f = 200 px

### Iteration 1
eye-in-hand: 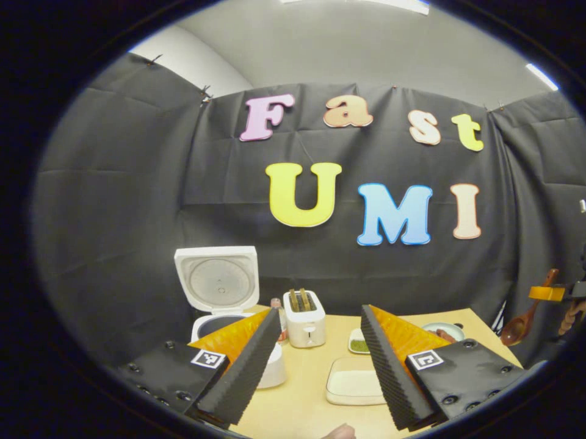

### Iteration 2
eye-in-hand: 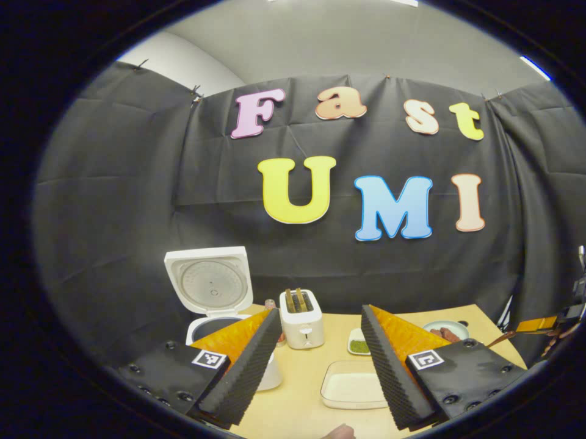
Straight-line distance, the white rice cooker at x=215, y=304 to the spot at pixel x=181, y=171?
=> Roughly 88.7 centimetres in a straight line.
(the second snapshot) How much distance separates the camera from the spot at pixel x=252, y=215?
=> Depth: 92.4 centimetres.
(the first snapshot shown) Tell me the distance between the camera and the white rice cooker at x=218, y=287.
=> 57.5 centimetres from the camera.
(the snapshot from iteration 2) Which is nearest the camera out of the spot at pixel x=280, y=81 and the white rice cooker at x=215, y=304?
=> The white rice cooker at x=215, y=304 sits closer.
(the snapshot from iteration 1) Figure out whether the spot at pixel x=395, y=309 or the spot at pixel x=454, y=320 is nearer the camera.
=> I'd say the spot at pixel x=454, y=320.
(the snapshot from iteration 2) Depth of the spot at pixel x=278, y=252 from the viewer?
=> 91.0 centimetres.
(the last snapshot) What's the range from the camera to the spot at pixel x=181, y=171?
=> 101.1 centimetres or so.
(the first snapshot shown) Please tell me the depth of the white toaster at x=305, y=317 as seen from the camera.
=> Close to 57.1 centimetres.
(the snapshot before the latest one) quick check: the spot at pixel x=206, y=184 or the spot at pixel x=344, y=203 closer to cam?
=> The spot at pixel x=344, y=203 is closest.
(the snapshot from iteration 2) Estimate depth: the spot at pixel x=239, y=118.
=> Close to 94.9 centimetres.
